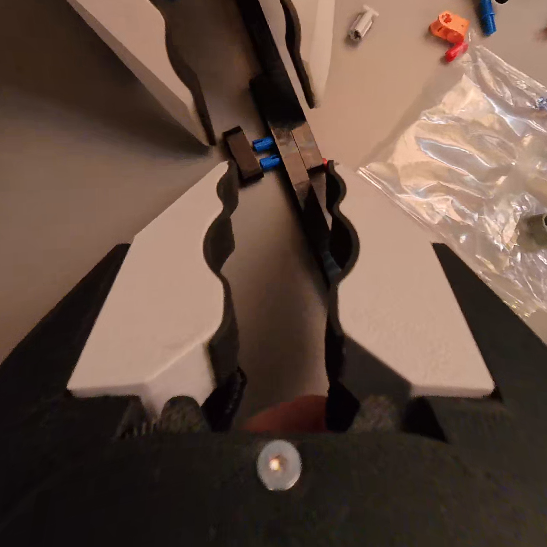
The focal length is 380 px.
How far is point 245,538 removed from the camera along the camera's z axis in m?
0.050

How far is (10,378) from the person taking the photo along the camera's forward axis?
0.069 metres

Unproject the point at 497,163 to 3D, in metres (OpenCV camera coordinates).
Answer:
(0.099, -0.050, 0.158)

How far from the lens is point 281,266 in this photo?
0.153 meters

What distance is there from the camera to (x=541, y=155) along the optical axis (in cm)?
15.9

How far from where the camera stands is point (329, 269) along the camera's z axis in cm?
15.0

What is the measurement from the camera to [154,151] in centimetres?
14.8

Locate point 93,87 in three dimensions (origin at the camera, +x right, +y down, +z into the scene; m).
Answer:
(-0.073, -0.078, 0.145)

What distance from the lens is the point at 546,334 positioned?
0.530 feet

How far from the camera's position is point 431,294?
8.1 centimetres

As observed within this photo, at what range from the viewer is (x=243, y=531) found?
0.051 meters

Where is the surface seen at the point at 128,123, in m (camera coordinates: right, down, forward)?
(-0.059, -0.063, 0.147)

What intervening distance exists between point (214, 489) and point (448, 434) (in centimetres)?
3.4

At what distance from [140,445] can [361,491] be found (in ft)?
0.096
